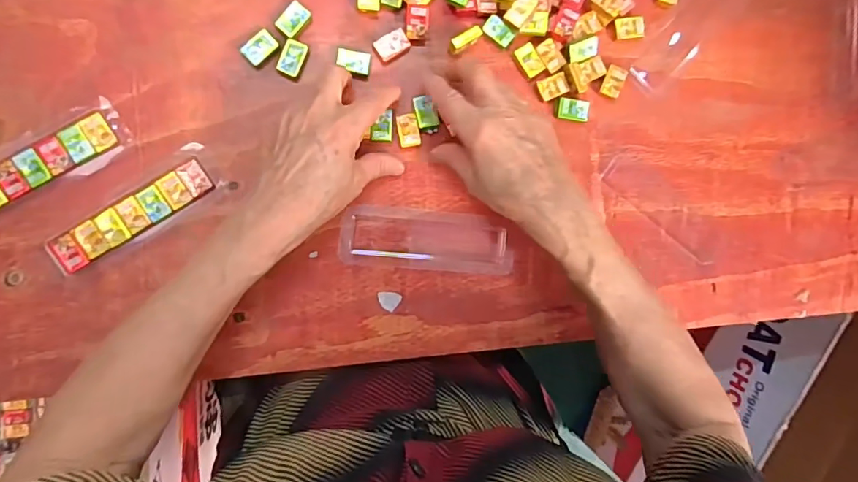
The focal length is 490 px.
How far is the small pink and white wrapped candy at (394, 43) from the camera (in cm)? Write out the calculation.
Edges: (377, 53), (406, 36)
True span: about 2.7 cm
Span in pixels = sqrt((406 - 377)^2 + (53 - 36)^2) = 34 px
Depth = focal length * true span / span in pixels = 490 * 2.7 / 34 = 38.9 cm
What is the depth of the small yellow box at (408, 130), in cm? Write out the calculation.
Edges: (405, 113), (412, 147)
True span: about 2.7 cm
Span in pixels = sqrt((412 - 405)^2 + (147 - 113)^2) = 35 px
Depth = focal length * true span / span in pixels = 490 * 2.7 / 35 = 37.8 cm
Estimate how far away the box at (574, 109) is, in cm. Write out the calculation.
Edges: (555, 106), (589, 112)
True span: about 2.8 cm
Span in pixels = sqrt((589 - 555)^2 + (112 - 106)^2) = 35 px
Depth = focal length * true span / span in pixels = 490 * 2.8 / 35 = 39.2 cm
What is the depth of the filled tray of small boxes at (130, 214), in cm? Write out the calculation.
Edges: (54, 262), (206, 171)
True span: about 13.0 cm
Span in pixels = sqrt((206 - 54)^2 + (262 - 171)^2) = 177 px
Depth = focal length * true span / span in pixels = 490 * 13.0 / 177 = 36.0 cm
